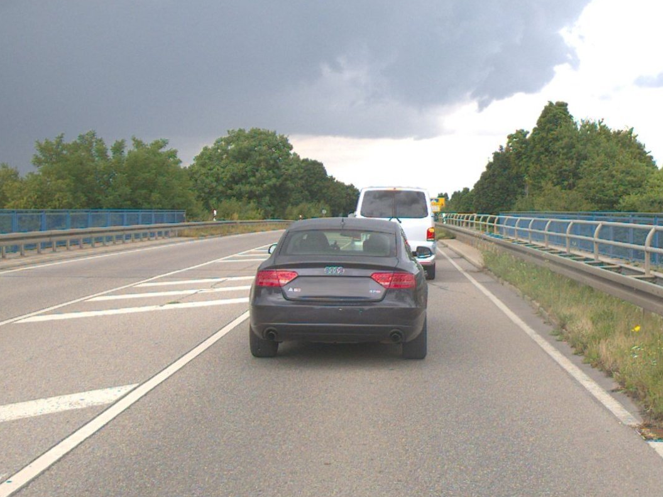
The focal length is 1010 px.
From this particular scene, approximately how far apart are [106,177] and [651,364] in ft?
150

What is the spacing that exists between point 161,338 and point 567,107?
50.6 m

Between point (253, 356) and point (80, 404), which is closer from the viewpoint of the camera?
point (80, 404)

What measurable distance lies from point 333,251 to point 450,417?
2864 mm

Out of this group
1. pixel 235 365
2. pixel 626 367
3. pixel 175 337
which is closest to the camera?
pixel 626 367

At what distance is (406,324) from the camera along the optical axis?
962 centimetres

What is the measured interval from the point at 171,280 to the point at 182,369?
11844 mm

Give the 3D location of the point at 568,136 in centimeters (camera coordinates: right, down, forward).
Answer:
(1330, -598, 5604)

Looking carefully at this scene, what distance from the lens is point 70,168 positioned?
50545mm

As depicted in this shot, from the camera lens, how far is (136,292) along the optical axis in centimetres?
1864

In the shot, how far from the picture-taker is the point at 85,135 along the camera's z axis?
52.9 m

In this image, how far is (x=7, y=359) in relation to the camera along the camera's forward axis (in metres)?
10.5

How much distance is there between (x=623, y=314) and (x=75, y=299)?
945 centimetres

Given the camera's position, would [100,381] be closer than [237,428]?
No

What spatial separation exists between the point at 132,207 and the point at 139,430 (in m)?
45.6

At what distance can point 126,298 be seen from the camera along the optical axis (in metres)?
17.3

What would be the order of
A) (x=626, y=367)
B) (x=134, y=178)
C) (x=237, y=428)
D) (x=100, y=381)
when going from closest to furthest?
1. (x=237, y=428)
2. (x=626, y=367)
3. (x=100, y=381)
4. (x=134, y=178)

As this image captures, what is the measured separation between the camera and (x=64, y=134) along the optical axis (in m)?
50.6

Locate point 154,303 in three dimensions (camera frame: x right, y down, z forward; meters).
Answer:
(-2.76, 0.82, 16.34)

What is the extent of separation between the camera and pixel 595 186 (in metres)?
52.2

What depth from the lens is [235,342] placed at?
11716 mm

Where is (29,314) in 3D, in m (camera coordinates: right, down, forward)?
(-4.23, 0.88, 14.75)

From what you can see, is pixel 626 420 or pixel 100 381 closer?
pixel 626 420
